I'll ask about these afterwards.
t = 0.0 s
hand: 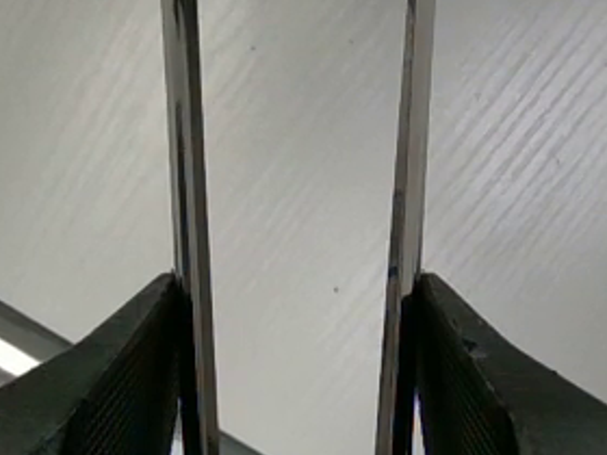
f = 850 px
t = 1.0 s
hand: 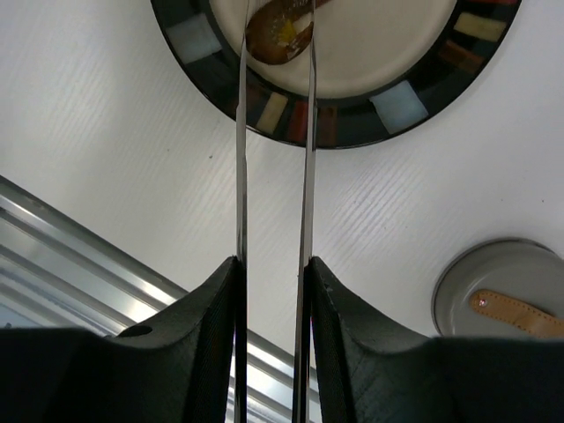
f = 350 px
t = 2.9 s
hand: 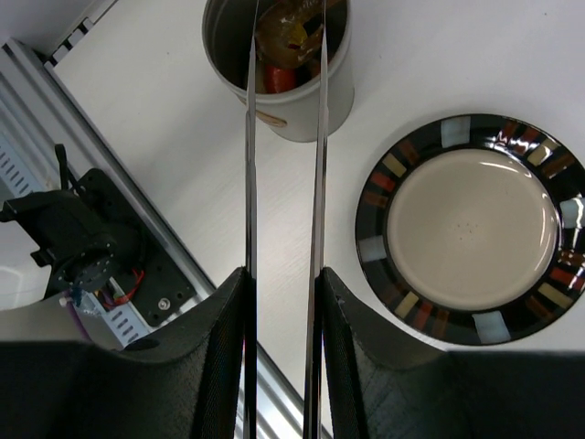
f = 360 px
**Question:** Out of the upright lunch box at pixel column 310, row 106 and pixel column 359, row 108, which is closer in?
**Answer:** The upright lunch box at pixel column 310, row 106

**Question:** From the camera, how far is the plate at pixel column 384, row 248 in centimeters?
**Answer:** 36.3 centimetres

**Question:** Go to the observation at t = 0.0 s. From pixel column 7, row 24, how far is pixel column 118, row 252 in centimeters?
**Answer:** 7.6 centimetres

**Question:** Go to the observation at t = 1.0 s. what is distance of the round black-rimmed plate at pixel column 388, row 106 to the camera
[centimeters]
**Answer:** 22.2 centimetres

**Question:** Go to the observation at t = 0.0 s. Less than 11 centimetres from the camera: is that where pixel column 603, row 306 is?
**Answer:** No

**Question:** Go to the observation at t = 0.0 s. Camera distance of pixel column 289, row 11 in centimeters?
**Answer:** 23.9 centimetres

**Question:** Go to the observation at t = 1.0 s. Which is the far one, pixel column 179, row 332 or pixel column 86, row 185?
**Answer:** Pixel column 86, row 185

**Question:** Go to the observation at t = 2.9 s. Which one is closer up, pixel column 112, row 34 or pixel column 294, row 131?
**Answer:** Pixel column 294, row 131

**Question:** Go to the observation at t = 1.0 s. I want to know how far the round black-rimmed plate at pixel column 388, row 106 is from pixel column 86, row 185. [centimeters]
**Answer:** 22.7 centimetres

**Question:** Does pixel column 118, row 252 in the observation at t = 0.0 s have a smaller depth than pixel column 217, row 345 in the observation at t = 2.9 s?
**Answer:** No

